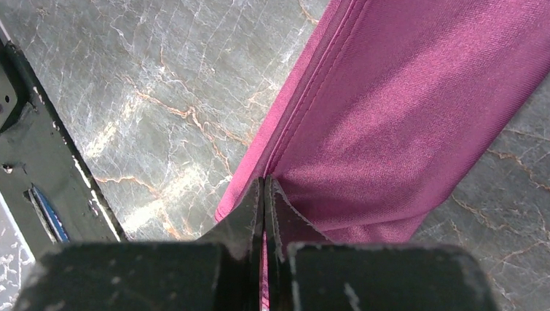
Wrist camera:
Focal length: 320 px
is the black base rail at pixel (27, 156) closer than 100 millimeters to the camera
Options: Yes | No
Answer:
No
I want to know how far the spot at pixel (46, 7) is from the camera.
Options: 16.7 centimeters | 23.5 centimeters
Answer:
23.5 centimeters
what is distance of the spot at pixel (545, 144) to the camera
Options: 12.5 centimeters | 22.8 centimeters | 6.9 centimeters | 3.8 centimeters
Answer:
12.5 centimeters
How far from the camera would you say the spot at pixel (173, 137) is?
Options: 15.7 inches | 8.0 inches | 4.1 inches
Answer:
8.0 inches
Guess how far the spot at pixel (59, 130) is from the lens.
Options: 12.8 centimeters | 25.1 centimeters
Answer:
25.1 centimeters
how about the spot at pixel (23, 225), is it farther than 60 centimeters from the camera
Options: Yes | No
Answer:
No
